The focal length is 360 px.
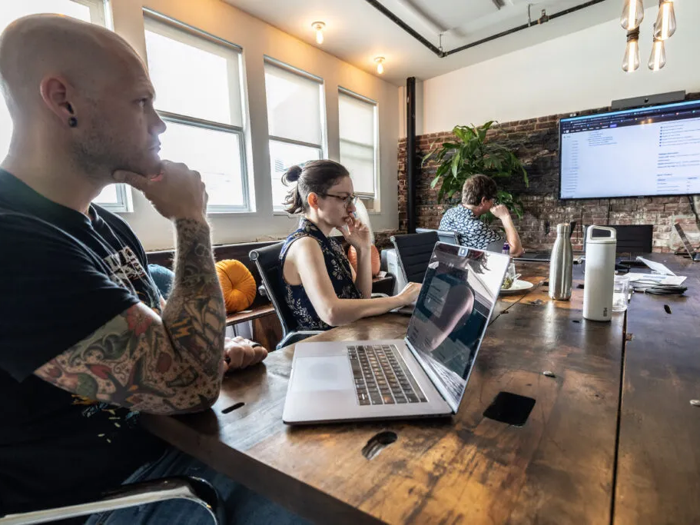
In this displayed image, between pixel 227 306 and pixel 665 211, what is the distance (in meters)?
4.41

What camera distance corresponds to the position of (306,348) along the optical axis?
939 mm

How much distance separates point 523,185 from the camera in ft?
14.5

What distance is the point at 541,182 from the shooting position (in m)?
4.29

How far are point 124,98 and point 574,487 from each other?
3.31 ft

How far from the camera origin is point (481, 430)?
57cm

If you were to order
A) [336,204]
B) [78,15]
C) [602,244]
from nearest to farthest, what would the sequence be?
1. [602,244]
2. [336,204]
3. [78,15]

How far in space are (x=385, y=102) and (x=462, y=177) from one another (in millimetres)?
1712

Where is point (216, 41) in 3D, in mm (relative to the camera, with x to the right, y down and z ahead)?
(-1231, -2033, 3320)

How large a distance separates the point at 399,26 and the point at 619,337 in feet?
12.4

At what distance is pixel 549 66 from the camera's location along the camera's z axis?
13.7 feet

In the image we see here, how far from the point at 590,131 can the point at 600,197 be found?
73 cm

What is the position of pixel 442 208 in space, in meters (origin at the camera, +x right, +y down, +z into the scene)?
(1.36, -0.78, 5.21)

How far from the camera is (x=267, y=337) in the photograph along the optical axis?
2.89m

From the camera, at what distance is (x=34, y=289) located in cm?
56

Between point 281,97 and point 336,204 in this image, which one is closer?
point 336,204

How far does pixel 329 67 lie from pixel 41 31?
4.12m

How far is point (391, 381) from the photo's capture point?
2.36 ft

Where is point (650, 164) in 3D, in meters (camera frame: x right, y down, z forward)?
(3.09, -1.00, 3.64)

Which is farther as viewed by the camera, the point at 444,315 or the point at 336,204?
the point at 336,204

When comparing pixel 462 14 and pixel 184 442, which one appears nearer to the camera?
pixel 184 442

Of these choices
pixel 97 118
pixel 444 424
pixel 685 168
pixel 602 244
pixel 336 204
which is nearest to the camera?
pixel 444 424

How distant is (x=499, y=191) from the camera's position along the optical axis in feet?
14.4
